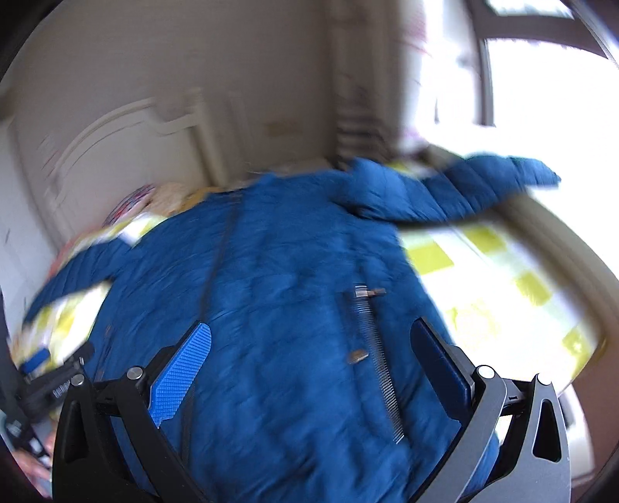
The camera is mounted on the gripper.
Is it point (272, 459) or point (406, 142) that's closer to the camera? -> Point (272, 459)
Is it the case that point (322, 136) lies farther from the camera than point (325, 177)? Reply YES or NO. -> YES
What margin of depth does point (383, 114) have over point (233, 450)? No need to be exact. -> 55 centimeters
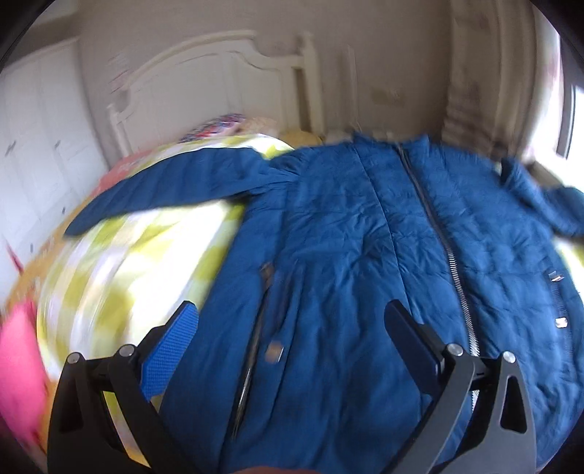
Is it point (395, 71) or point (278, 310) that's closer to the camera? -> Point (278, 310)
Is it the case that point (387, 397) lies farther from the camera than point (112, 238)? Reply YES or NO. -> NO
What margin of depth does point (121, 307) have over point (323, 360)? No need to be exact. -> 4 centimeters
